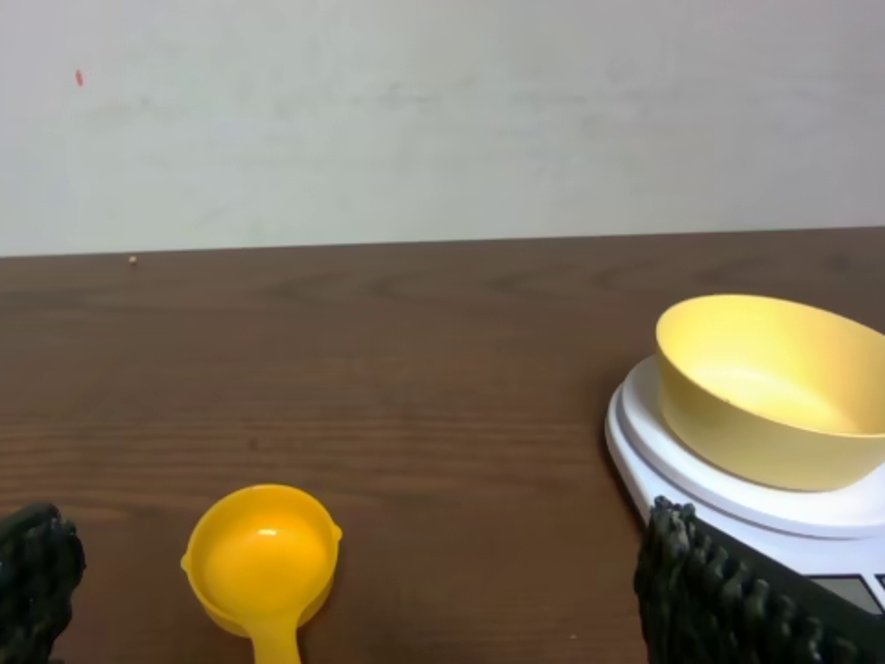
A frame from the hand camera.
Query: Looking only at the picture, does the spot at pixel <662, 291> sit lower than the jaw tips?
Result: no
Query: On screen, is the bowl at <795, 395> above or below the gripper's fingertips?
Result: above
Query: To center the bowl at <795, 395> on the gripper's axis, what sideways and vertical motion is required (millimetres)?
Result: 235 right, 100 down
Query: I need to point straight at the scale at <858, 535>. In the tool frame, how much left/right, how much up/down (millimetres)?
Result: 221 right, 126 down
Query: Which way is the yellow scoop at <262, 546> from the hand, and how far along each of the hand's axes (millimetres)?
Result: 47 left, 143 down, 138 forward
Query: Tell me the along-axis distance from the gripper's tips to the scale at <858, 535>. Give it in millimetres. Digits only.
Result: 128
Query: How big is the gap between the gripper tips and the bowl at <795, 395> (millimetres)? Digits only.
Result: 328
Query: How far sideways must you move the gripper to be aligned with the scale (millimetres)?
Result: 221 right
